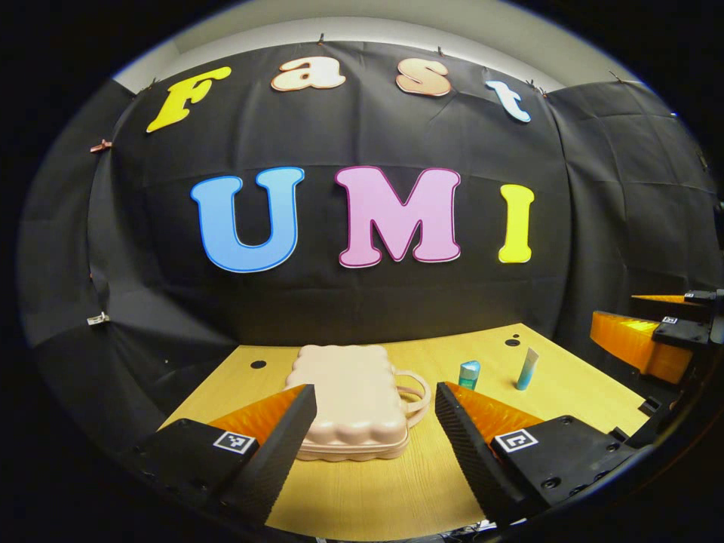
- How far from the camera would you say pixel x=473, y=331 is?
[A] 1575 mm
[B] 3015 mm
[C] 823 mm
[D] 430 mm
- C
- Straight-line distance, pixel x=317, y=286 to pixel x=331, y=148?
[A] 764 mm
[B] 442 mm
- B
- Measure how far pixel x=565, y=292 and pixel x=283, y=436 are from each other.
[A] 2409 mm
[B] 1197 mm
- B
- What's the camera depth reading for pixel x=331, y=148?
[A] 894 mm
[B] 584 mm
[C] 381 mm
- B
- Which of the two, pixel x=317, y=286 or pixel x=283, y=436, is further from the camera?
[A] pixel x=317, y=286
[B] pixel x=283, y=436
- A
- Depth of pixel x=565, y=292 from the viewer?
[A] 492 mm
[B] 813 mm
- B
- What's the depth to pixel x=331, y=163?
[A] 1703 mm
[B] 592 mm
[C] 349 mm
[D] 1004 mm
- B
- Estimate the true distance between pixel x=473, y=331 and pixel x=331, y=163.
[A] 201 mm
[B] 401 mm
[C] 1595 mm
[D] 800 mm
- D
